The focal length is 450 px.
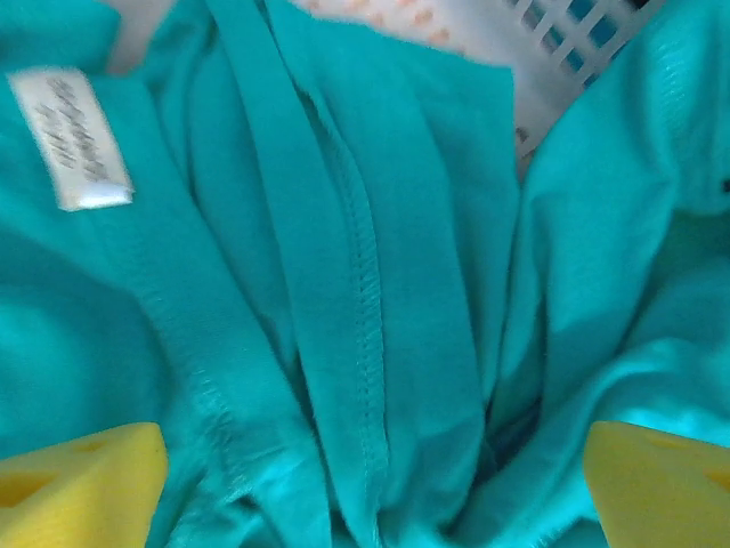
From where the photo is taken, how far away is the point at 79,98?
118mm

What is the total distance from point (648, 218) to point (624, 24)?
0.186 feet

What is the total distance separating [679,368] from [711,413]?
12 millimetres

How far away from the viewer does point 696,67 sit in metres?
0.12

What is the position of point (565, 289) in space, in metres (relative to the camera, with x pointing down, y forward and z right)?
(0.003, 0.135, 0.060)

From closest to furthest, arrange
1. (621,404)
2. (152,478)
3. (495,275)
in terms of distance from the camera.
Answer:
(152,478)
(621,404)
(495,275)

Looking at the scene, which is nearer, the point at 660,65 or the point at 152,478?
the point at 152,478

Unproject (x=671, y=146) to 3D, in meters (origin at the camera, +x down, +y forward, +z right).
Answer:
(-0.038, 0.127, 0.088)

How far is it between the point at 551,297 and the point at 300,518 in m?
0.10

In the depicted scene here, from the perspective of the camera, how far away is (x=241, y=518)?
117 millimetres

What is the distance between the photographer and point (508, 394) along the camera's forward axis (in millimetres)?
134

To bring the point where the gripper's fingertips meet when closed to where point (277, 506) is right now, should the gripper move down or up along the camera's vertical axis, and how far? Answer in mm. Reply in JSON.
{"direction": "down", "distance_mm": 25}

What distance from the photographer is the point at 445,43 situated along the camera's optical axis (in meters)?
0.17

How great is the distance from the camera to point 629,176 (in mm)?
135

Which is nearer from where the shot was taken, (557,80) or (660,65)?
(660,65)

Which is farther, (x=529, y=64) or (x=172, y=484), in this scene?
(x=529, y=64)

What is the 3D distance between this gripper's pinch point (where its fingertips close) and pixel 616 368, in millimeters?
70

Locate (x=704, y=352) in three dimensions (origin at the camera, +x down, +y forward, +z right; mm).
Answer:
(19, 115, 88)

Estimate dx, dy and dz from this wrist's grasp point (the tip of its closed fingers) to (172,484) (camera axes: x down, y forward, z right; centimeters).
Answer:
(1.8, 2.1, -5.1)

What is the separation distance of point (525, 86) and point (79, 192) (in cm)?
14.5

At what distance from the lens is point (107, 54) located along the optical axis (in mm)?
149

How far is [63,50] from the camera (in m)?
0.14

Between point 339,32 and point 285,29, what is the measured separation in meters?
0.02

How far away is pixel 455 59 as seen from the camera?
0.476 feet

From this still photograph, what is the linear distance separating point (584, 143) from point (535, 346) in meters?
0.07

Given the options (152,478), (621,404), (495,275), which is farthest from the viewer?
(495,275)

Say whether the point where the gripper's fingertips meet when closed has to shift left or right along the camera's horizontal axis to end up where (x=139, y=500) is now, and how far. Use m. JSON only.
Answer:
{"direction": "left", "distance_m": 0.045}
